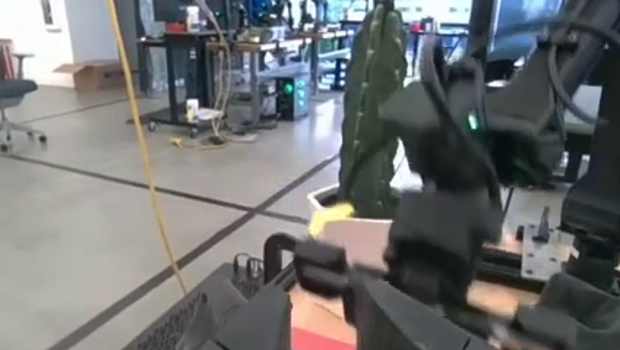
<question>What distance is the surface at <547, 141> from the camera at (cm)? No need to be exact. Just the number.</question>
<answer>37</answer>
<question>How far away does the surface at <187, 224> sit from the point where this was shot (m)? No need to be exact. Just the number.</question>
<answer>2.87</answer>
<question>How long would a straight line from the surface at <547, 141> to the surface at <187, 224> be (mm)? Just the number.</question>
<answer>2688</answer>
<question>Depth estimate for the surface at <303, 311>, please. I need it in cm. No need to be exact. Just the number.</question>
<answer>60</answer>
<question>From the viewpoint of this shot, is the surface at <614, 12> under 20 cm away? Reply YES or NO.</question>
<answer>NO</answer>
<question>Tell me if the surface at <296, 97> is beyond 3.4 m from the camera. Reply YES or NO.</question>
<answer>YES</answer>
